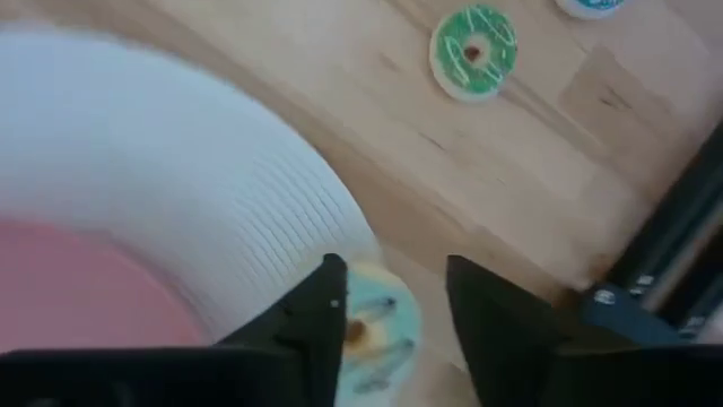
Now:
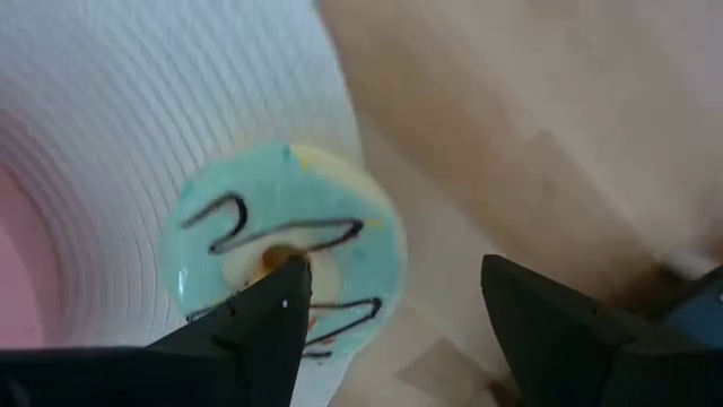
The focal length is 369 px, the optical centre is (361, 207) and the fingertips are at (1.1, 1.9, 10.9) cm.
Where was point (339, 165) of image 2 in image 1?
[375, 269]
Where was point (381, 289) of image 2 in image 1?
[411, 337]
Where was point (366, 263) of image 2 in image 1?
[400, 323]
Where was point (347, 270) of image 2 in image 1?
[390, 329]
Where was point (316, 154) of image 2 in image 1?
[363, 266]
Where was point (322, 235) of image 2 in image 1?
[375, 312]
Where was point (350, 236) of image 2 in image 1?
[389, 309]
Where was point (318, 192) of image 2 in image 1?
[368, 287]
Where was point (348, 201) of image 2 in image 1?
[384, 289]
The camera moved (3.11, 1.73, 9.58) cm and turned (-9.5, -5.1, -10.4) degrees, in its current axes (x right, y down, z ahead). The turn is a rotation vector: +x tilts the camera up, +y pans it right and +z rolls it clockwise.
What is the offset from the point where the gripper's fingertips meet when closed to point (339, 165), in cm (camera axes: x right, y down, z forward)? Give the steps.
Match in image 1: (375, 269)
Lens distortion: small
With the camera's turn undone = (375, 269) rotated by (9.5, 5.1, 10.4) degrees = (402, 212)
Shift in x = 402 - 339 = 63 px
Pixels from centre = 402 - 361 = 41 px
Depth = (focal length * move right - pixels from centre * move ahead) / shift = (369 * 3.11 - 41 * 9.58) / 63 = (1147.59 - 392.78) / 63 = 754.81 / 63 = 12.0 cm
Right of the camera = (x - centre x) * depth / focal length = (339 - 361) * 12.0 / 369 = -0.7 cm
Down from the camera = (y - centre y) * depth / focal length = (165 - 207) * 12.0 / 369 = -1.4 cm
From the fingertips = (right, down, depth) - fingertips = (-0.7, -1.4, 12.0) - (1.1, 1.9, 10.9) = (-1.8, -3.3, 1.1) cm
Between the fingers? no
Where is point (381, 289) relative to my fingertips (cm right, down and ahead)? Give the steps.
Match in image 1: (411, 337)
Lens distortion: small
With the camera's turn undone = (411, 337) rotated by (9.5, 5.1, 10.4) degrees = (424, 282)
Shift in x = 424 - 381 = 43 px
Pixels from centre = 424 - 361 = 63 px
Depth = (focal length * move right - pixels from centre * move ahead) / shift = (369 * 3.11 - 63 * 9.58) / 43 = (1147.59 - 603.54) / 43 = 544.05 / 43 = 12.7 cm
Right of the camera = (x - centre x) * depth / focal length = (381 - 361) * 12.7 / 369 = 0.7 cm
Down from the camera = (y - centre y) * depth / focal length = (289 - 207) * 12.7 / 369 = 2.8 cm
From the fingertips = (right, down, depth) - fingertips = (0.7, 2.8, 12.7) - (1.1, 1.9, 10.9) = (-0.4, 0.9, 1.8) cm
Between the fingers? maybe
